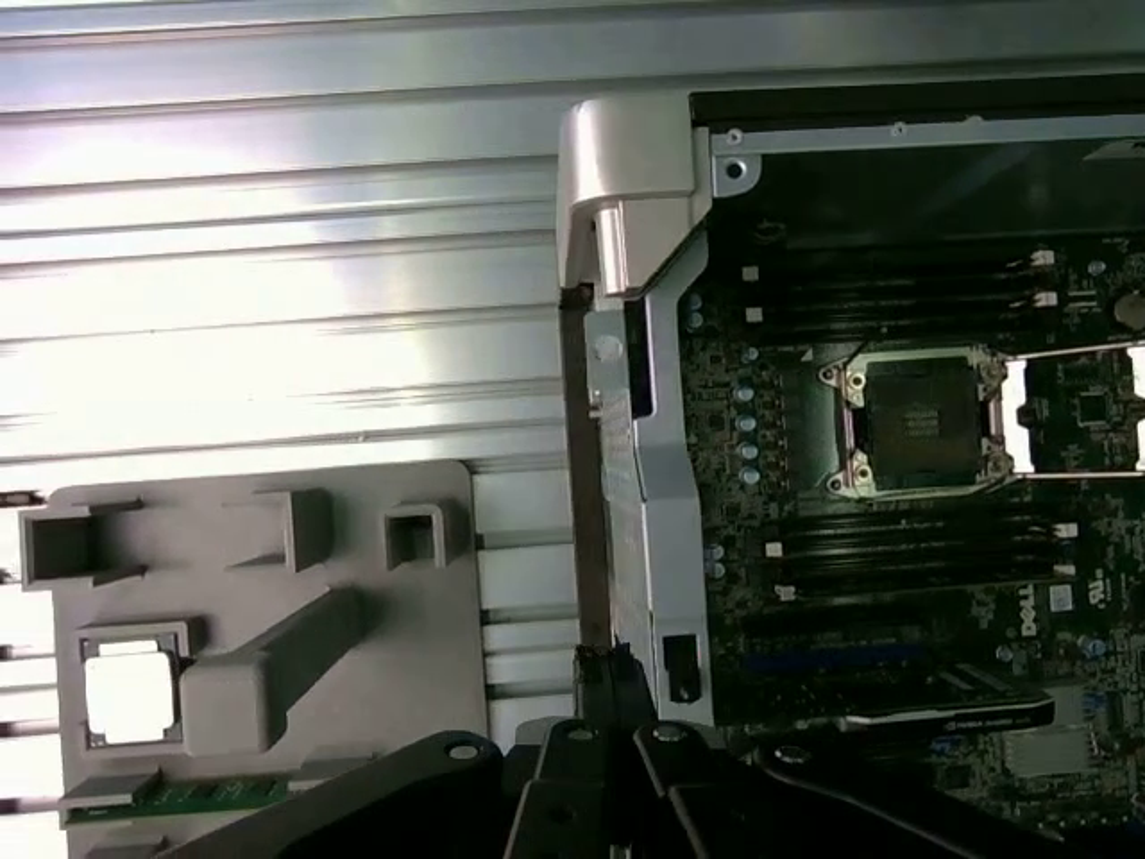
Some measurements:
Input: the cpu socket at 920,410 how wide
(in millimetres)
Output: 83 mm
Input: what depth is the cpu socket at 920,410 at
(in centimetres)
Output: 36 cm
